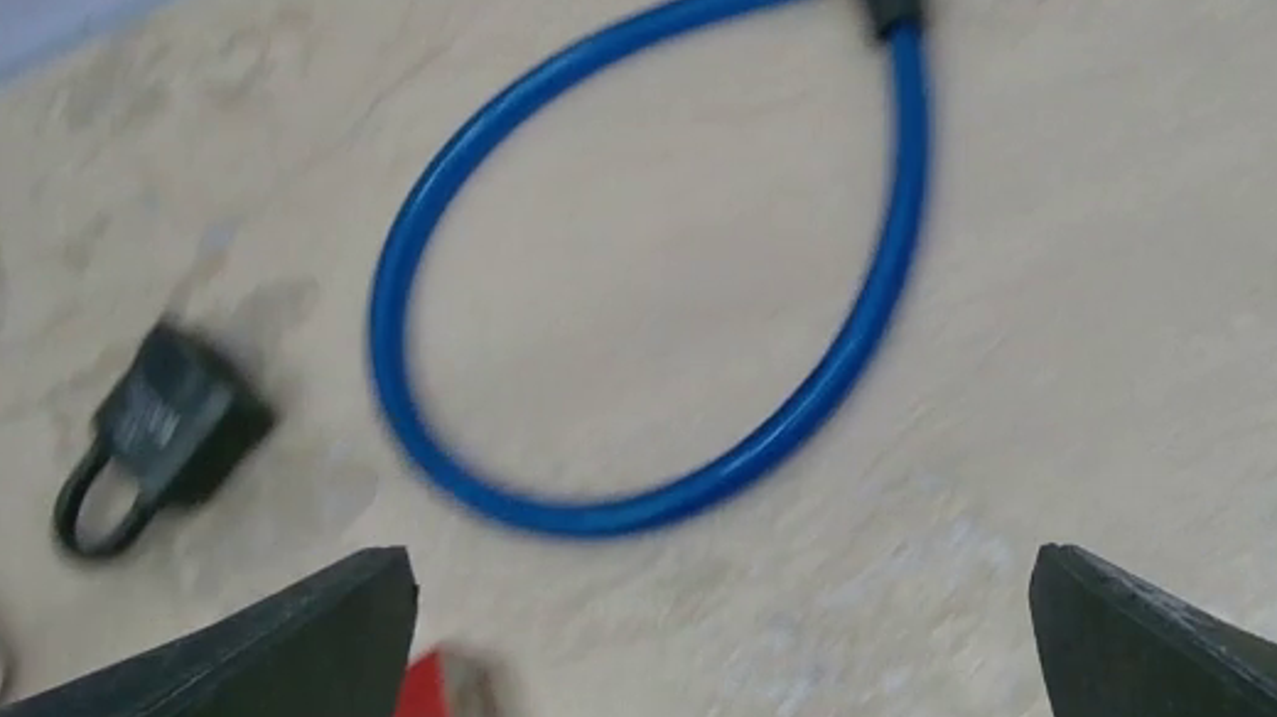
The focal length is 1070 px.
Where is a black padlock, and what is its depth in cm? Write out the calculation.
Position in the image: (160, 433)
Edge pixels: (94, 418), (212, 493)
Apparent size = sqrt((212 - 94)**2 + (493 - 418)**2) = 140 px
Actual size ~ 5.0 cm
Distance = focal length * actual size / apparent size = 1070 * 5.0 / 140 = 38.2 cm
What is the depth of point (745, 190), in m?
0.352
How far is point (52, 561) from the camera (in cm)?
39.1
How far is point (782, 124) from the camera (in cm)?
35.7
